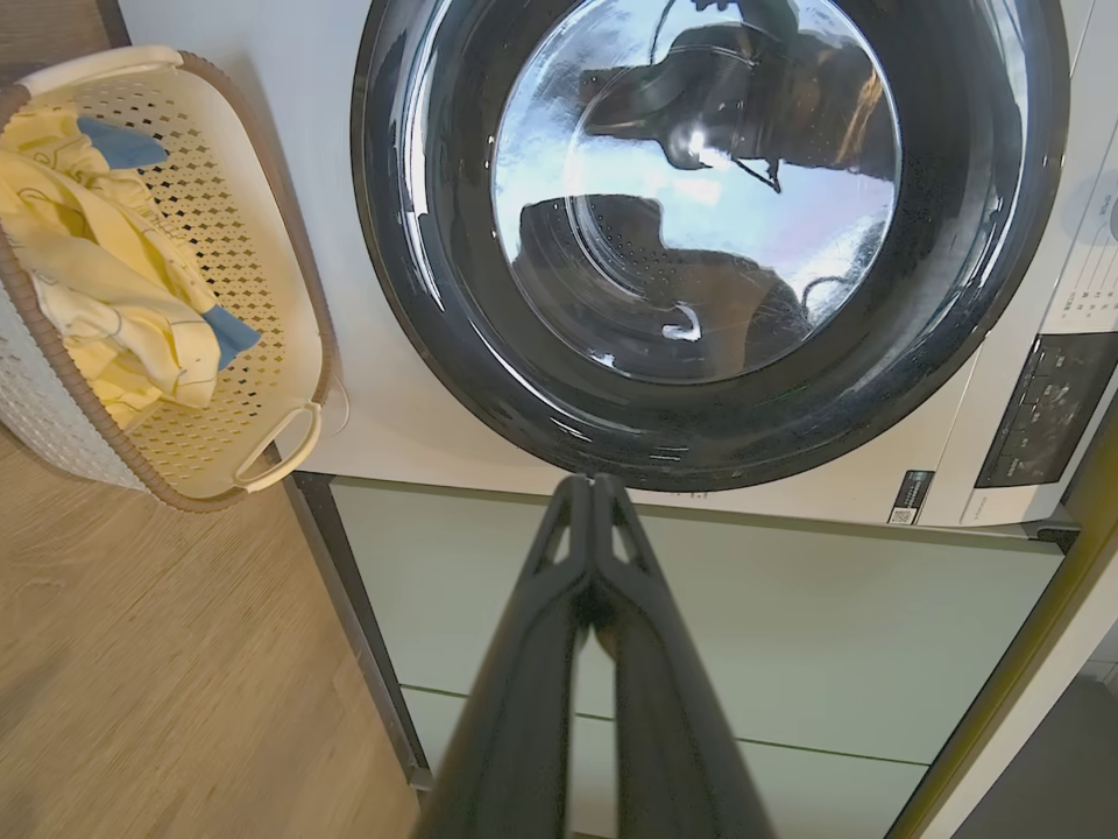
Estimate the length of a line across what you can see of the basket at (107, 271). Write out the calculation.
Real size: about 27.8 cm
Edge pixels: (19, 82), (218, 507)
Size in pixels = sqrt((218 - 19)^2 + (507 - 82)^2) = 469 px
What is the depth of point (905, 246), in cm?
40.0
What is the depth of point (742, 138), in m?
0.412
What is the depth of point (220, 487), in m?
0.428
